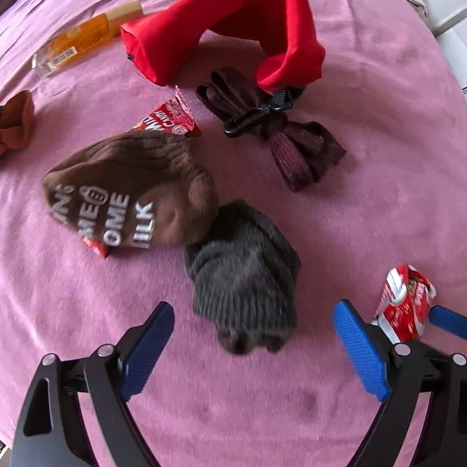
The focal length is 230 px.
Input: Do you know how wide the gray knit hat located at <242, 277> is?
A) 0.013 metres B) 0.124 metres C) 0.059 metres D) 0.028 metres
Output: C
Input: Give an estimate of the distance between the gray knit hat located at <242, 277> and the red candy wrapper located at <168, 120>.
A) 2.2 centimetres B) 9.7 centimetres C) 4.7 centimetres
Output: B
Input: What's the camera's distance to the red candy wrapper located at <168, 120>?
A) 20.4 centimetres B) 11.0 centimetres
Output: B
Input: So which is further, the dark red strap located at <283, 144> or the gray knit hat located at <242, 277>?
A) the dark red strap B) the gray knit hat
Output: A
